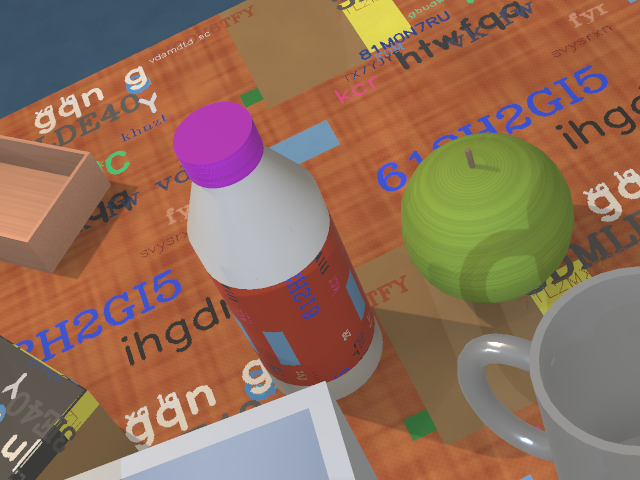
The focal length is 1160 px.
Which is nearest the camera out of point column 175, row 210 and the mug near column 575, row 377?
The mug near column 575, row 377.
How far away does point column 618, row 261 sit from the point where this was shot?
50.6 cm.
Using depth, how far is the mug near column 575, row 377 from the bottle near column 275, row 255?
11.6 cm.
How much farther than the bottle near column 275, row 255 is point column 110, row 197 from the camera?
19.5 cm.
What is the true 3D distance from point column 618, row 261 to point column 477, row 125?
11.1 cm.
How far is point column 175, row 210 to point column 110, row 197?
4.3 cm.
